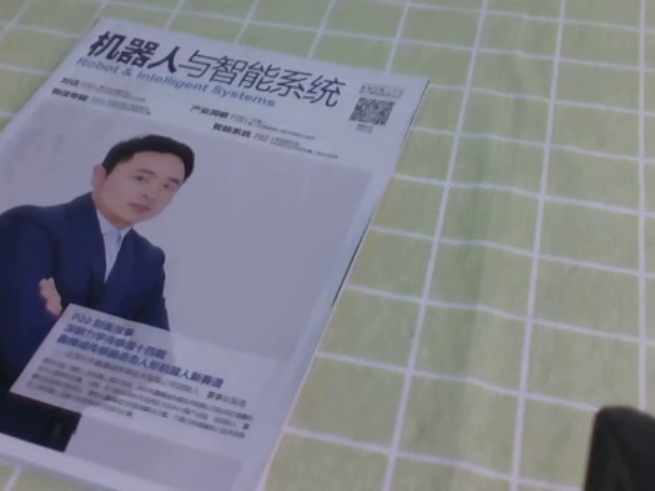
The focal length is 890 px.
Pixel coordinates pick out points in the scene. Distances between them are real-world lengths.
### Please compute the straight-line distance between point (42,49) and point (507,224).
30.4 cm

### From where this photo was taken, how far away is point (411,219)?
46.0 cm

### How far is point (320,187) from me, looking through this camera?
47.4 cm

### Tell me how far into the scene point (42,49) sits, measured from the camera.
55.0 cm

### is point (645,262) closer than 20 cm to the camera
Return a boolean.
false

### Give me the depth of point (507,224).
45.8 cm

